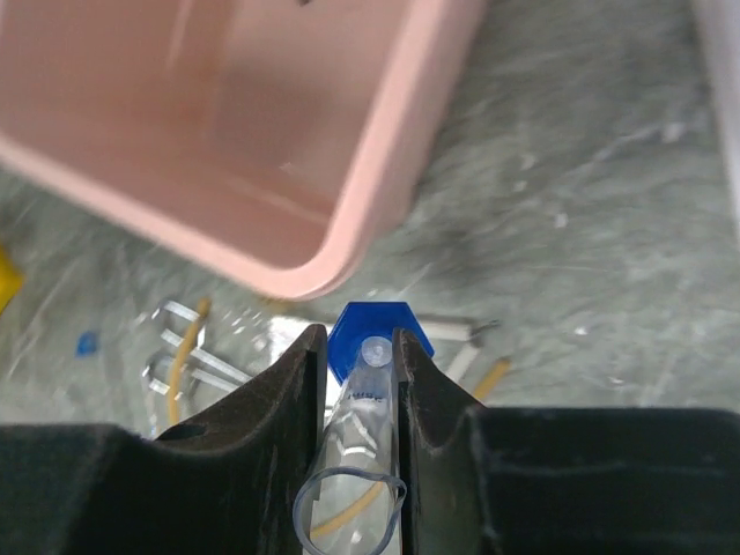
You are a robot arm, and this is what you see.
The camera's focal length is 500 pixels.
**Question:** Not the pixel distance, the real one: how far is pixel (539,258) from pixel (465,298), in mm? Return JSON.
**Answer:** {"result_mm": 52}

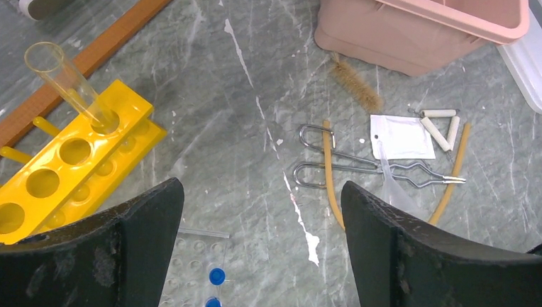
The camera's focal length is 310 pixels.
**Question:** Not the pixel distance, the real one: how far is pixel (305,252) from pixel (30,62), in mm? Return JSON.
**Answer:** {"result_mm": 304}

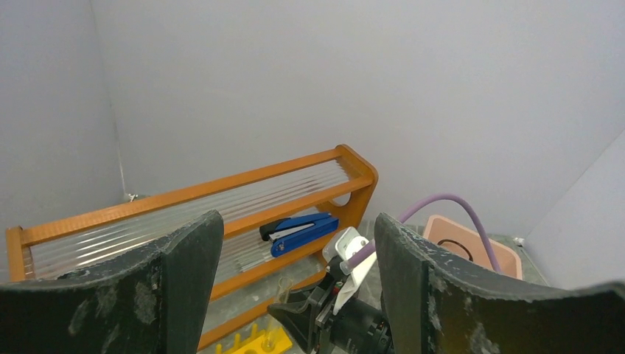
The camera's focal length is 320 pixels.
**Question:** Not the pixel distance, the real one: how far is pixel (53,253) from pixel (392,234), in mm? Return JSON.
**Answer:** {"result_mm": 398}

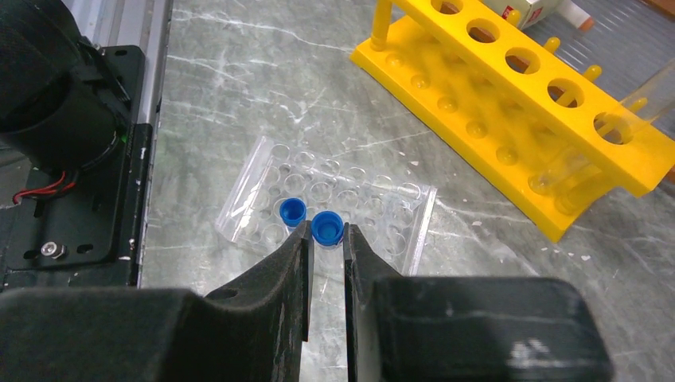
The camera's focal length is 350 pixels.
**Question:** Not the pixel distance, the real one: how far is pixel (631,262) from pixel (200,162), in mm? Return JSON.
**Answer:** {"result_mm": 340}

